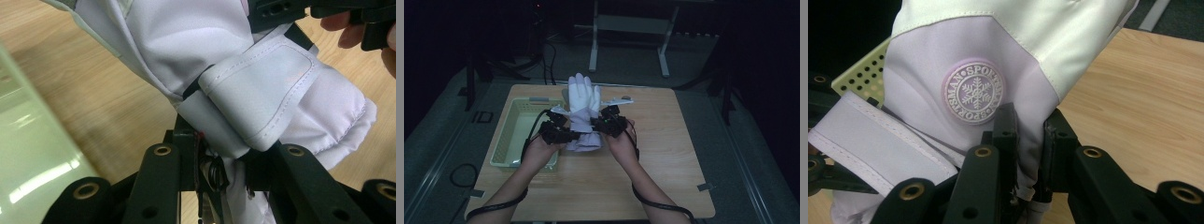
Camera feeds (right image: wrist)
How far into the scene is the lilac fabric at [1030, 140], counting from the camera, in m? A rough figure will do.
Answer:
Somewhere near 0.09 metres.
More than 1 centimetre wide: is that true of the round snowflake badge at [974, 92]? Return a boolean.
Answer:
True
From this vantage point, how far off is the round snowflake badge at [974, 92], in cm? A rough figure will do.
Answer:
Depth: 9 centimetres.
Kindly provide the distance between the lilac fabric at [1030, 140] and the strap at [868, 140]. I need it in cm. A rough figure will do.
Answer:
Just about 7 centimetres.
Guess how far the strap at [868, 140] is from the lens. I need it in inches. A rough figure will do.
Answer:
About 3 inches.
